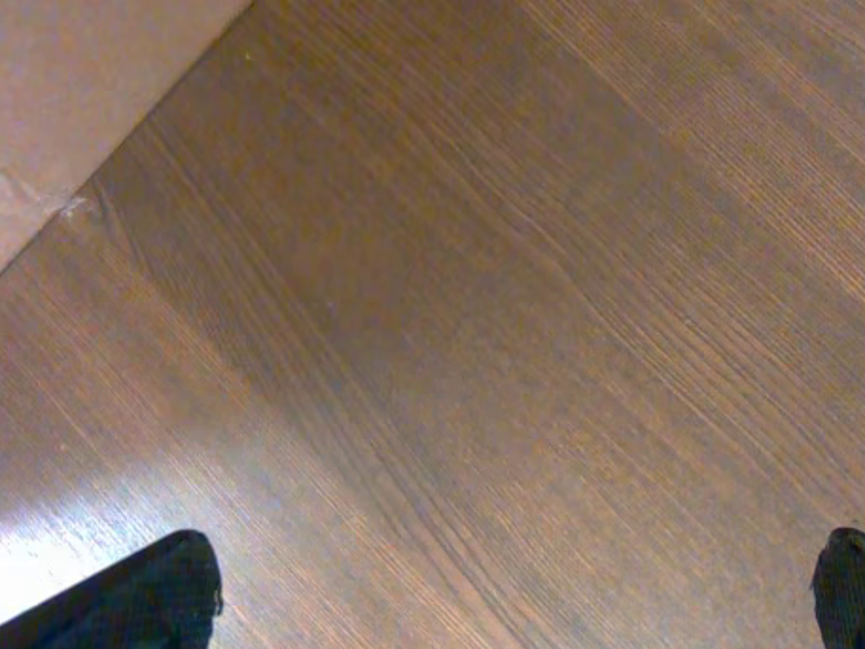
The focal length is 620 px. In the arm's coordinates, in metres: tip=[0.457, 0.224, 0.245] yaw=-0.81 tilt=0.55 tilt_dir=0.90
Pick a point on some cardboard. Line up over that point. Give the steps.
Cardboard: at (44, 72)
Spot straight below the gripper: (561, 441)
Error right in the image: about -0.279 m
Error up in the image: about 0.198 m
Image right, in the arm's axes = (cos(yaw), sin(yaw)) = (cos(-0.81), sin(-0.81)) = (0.689, -0.724)
Image up, in the arm's axes = (-sin(yaw), cos(yaw)) = (0.724, 0.689)
Move = error right * image right + error up * image up = -0.279 * (0.689, -0.724) + 0.198 * (0.724, 0.689) = (-0.049, 0.338) m
New position = tip + move = (0.457, 0.224) + (-0.049, 0.338) = (0.408, 0.562) m
Length of the move = sqrt((-0.049)^2 + 0.338^2) = 0.342 m
Lined up to begin with (within 0.02 m)? 0.342 >= 0.02, so no
